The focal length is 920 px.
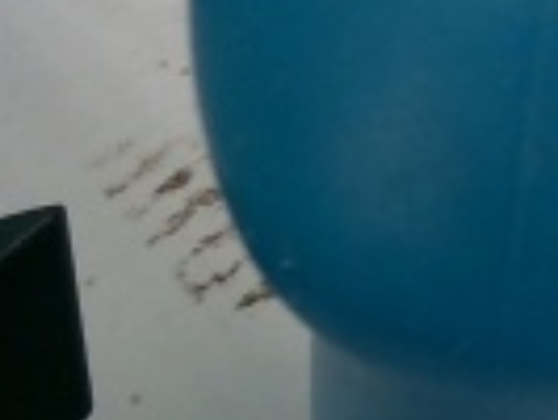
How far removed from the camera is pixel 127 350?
223mm

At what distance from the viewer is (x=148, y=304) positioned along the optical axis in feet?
0.76

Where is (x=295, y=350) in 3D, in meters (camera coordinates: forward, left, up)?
(0.216, -0.005, -0.033)

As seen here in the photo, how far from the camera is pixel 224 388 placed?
213 millimetres

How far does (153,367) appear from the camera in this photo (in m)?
0.22

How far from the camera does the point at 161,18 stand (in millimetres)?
303

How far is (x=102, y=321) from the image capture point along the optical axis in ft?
0.75

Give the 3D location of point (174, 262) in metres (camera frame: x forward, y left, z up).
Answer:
(0.238, 0.025, -0.013)

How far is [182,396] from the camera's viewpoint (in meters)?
0.21

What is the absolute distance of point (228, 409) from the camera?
0.688 feet

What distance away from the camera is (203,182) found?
25.4 centimetres
